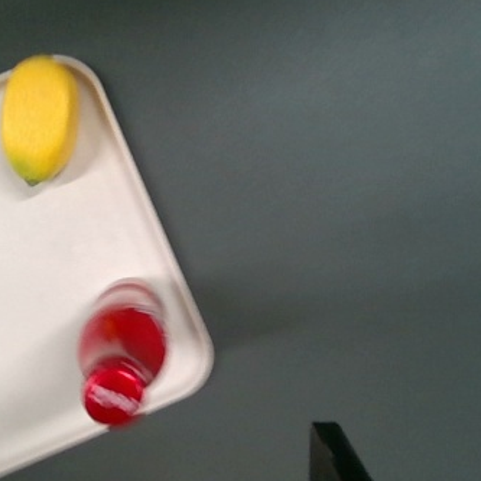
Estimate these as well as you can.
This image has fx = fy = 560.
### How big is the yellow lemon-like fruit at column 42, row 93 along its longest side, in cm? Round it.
about 8 cm

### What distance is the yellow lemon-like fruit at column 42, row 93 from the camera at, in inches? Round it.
about 14 in

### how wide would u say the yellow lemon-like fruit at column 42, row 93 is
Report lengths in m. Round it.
about 0.05 m

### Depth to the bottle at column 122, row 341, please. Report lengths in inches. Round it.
about 11 in

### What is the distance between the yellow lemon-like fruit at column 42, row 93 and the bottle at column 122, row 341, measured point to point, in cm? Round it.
about 17 cm

